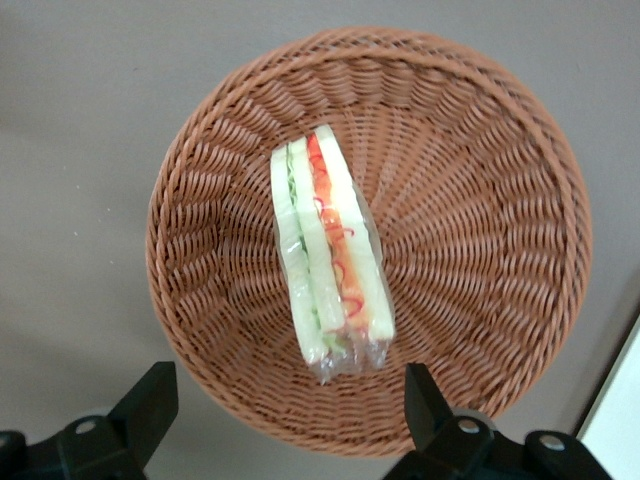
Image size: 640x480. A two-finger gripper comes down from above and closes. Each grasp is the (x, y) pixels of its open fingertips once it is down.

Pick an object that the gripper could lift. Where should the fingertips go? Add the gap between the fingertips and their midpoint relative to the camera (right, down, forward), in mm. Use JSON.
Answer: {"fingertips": [[260, 298], [411, 243]], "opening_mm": 87, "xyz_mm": [6, 14, 208]}

